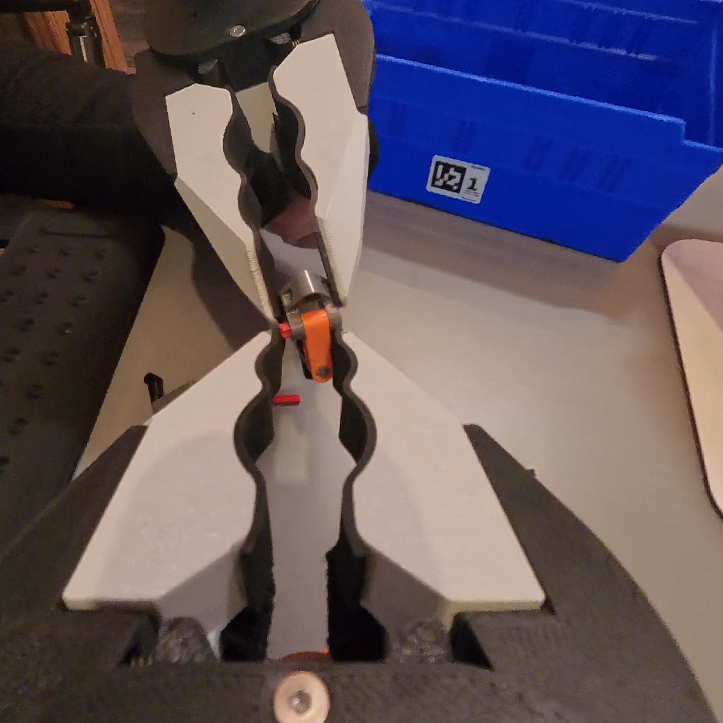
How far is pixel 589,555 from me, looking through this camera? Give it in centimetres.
Roughly 7.3 centimetres.
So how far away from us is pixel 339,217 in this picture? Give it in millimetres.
Approximately 149 millimetres.
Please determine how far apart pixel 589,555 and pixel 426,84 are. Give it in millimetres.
Around 304 millimetres.
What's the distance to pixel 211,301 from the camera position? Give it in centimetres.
Around 31.0 centimetres.
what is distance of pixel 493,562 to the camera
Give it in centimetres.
Pixel 493,562 sits about 7.0 centimetres away.
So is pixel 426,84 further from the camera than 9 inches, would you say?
yes
